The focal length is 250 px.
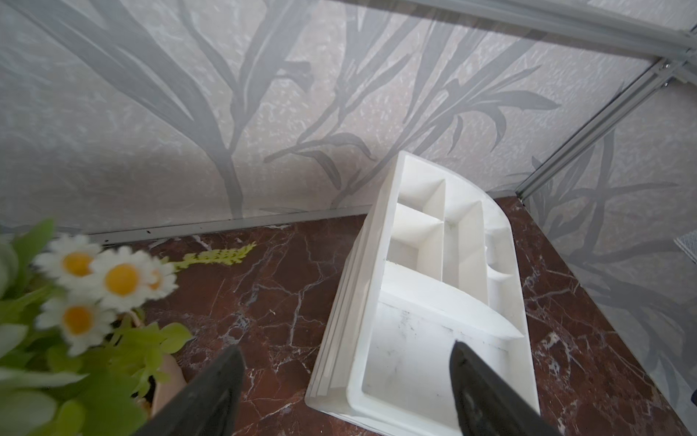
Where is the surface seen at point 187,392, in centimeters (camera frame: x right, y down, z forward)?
(-4.6, 4.7, 7.1)

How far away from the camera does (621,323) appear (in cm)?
60.9

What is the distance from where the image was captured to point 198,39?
26.1 cm

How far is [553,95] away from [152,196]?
0.76m

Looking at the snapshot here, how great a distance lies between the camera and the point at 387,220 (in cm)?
22.8

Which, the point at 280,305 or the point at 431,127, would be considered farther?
the point at 431,127

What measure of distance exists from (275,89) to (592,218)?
800mm

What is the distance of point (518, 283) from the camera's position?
0.27 meters

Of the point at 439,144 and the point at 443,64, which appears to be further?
the point at 439,144

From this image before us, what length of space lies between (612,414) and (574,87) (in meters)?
0.58

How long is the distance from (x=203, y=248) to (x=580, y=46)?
2.372ft

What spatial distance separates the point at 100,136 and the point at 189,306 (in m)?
0.25

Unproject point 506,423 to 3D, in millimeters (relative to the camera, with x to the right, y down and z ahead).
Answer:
(40, 49, 64)

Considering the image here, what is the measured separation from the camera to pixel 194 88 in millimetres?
298

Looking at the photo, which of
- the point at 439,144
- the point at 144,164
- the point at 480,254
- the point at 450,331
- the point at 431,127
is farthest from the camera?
the point at 439,144

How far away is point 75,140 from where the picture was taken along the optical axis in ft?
0.99

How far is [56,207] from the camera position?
1.192 ft

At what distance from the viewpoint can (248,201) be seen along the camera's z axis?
18.81 inches

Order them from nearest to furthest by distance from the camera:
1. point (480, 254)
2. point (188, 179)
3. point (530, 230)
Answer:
point (480, 254) → point (188, 179) → point (530, 230)

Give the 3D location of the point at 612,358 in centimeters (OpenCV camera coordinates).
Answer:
(54.5, 27.2, 51.8)

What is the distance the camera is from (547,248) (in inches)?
25.47

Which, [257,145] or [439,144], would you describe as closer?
[257,145]

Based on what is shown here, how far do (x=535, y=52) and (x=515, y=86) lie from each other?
55 millimetres
